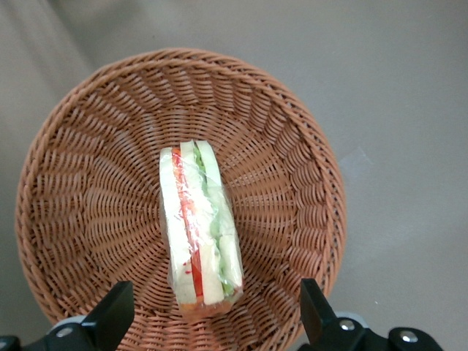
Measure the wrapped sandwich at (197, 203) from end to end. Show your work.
True size ≈ 13.3 cm
Edges: (190, 141), (210, 314)
Size in pixels = √((210 - 190)² + (314 - 141)²) = 174 px
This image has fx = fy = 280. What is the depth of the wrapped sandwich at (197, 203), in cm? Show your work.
Depth = focal length · true size / size in pixels = 280 · 13.3 / 174 = 21.4 cm
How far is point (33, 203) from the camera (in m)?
0.259
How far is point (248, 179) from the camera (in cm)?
28.3
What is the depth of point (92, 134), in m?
0.283
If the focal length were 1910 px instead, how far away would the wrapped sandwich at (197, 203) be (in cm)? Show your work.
Depth = focal length · true size / size in pixels = 1910 · 13.3 / 174 = 146.0 cm
